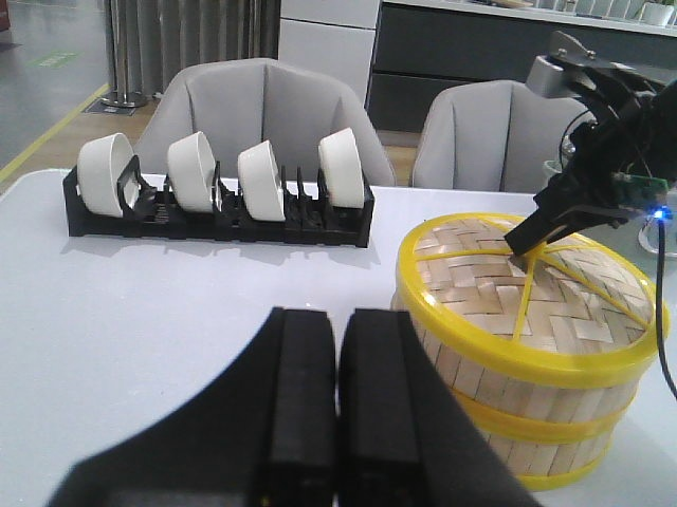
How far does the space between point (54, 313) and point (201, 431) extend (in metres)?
0.561

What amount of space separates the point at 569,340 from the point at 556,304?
3.6 centimetres

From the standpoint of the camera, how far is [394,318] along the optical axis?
0.108m

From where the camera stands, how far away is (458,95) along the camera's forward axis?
1.118 metres

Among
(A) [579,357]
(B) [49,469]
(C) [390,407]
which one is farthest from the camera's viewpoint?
(B) [49,469]

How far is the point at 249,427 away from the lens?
7.2cm

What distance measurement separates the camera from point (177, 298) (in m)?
0.598

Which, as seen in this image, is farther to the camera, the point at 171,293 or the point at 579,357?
the point at 171,293

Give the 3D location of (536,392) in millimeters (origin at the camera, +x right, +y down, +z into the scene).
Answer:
(139, 115, 369)

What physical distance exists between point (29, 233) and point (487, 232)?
1.892 ft

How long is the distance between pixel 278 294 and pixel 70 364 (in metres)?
0.230

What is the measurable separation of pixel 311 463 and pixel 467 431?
0.024m

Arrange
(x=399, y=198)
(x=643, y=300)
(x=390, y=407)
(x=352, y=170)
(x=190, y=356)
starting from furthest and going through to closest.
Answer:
(x=399, y=198), (x=352, y=170), (x=190, y=356), (x=643, y=300), (x=390, y=407)

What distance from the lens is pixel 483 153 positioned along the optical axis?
3.698 feet

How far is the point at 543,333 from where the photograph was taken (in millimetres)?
379

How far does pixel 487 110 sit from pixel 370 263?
583 mm

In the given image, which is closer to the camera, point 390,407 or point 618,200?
point 390,407

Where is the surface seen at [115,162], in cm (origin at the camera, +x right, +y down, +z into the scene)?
(-29.3, -8.9, 68.5)

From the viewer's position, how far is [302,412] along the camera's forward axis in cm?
7.9

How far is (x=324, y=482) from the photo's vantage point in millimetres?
70

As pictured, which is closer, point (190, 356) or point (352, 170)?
point (190, 356)

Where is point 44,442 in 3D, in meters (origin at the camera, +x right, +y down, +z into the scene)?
(-0.233, 0.168, 0.414)

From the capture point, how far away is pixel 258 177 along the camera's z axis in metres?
0.689
